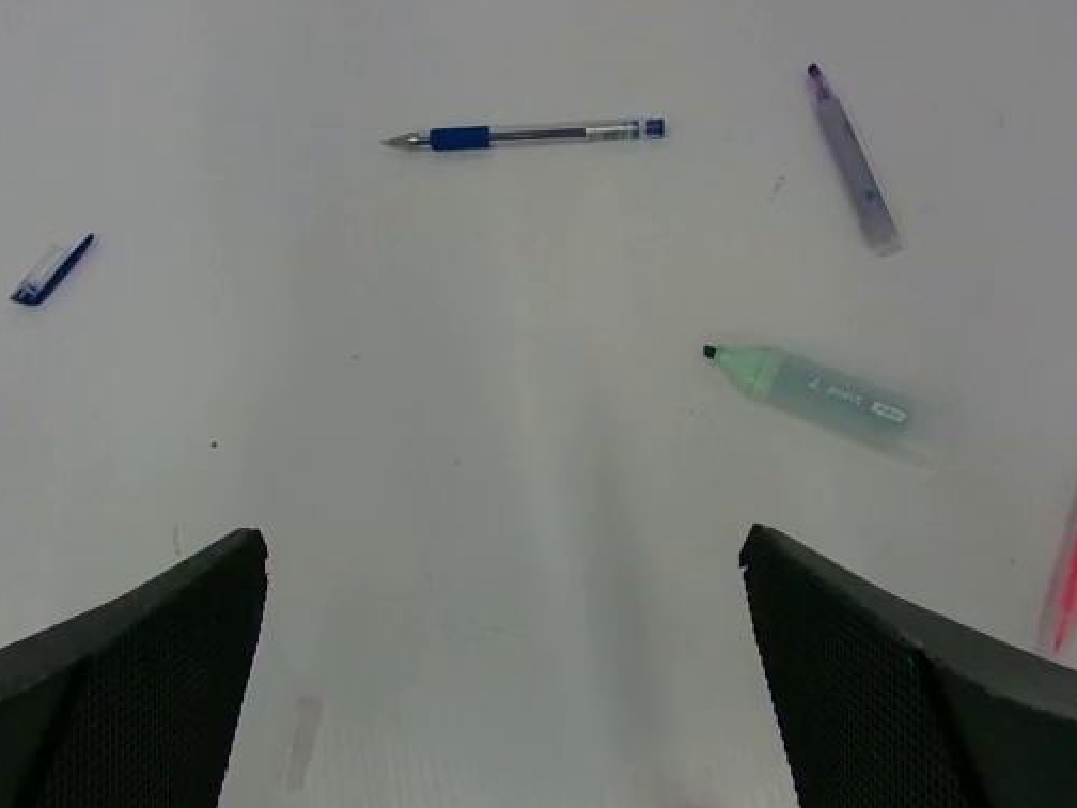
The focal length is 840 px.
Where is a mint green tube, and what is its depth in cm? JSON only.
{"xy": [802, 387], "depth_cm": 33.6}
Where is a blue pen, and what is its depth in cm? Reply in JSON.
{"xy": [456, 137], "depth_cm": 40.8}
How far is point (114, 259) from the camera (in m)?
0.42
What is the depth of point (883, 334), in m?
0.35
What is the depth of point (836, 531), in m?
0.33
